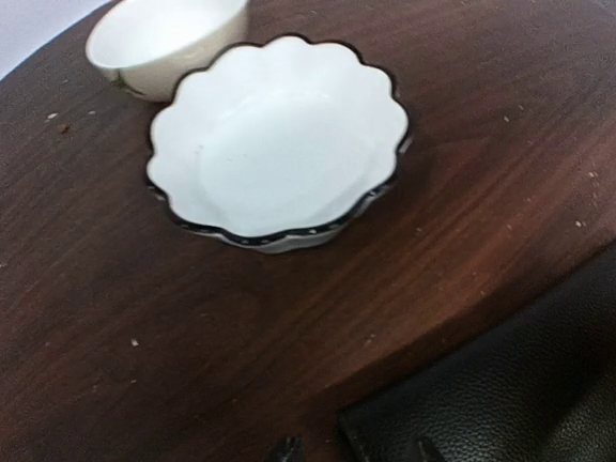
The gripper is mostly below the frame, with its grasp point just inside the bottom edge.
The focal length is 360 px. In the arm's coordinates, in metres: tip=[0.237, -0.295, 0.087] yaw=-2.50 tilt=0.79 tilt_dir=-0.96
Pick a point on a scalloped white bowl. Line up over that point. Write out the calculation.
Scalloped white bowl: at (279, 141)
Spot straight below the gripper: (351, 435)
Error right in the picture: about -0.044 m
Error up in the picture: about 0.157 m
Picture right, in the arm's axes = (cos(yaw), sin(yaw)) = (cos(-2.50), sin(-2.50)) = (-0.801, -0.598)
Picture up, in the arm's axes = (-sin(yaw), cos(yaw)) = (0.598, -0.801)
Move = error right * picture right + error up * picture up = -0.044 * (-0.801, -0.598) + 0.157 * (0.598, -0.801) = (0.129, -0.099) m
Target = tip + move = (0.237, -0.295) + (0.129, -0.099) = (0.366, -0.394) m
Length of the move = sqrt(0.129^2 + (-0.099)^2) = 0.163 m
Lined up before the move (within 0.02 m)? 0.163 >= 0.02, so no
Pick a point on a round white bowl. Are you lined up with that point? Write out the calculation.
Round white bowl: at (145, 43)
Spot straight below the gripper: (351, 435)
Error right in the picture: about -0.158 m
Error up in the picture: about 0.246 m
Picture right, in the arm's axes = (cos(yaw), sin(yaw)) = (cos(-2.50), sin(-2.50)) = (-0.801, -0.598)
Picture up, in the arm's axes = (-sin(yaw), cos(yaw)) = (0.598, -0.801)
Move = error right * picture right + error up * picture up = -0.158 * (-0.801, -0.598) + 0.246 * (0.598, -0.801) = (0.274, -0.103) m
Target = tip + move = (0.237, -0.295) + (0.274, -0.103) = (0.511, -0.398) m
Length of the move = sqrt(0.274^2 + (-0.103)^2) = 0.293 m
Lined up (within 0.02 m)? 0.293 >= 0.02, so no
